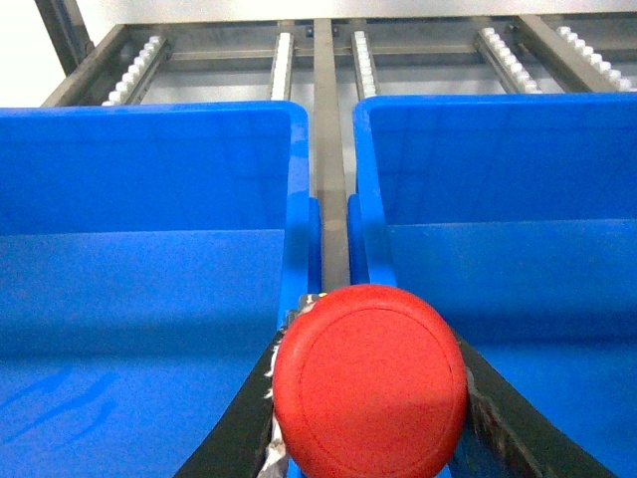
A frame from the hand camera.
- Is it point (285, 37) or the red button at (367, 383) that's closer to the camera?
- the red button at (367, 383)
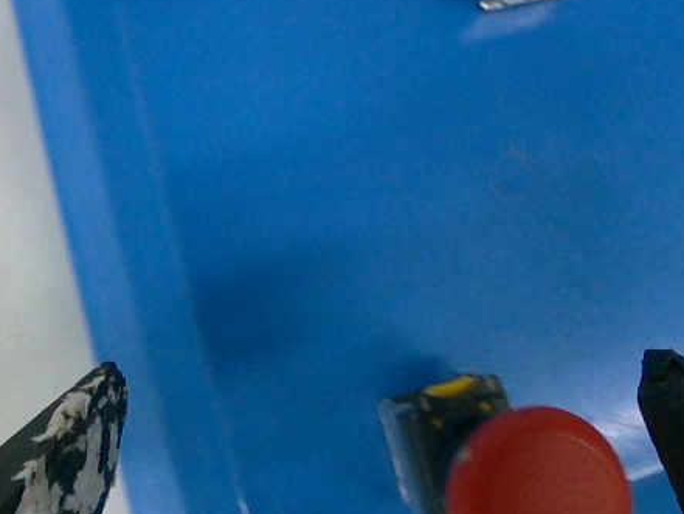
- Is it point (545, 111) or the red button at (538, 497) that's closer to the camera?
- the red button at (538, 497)
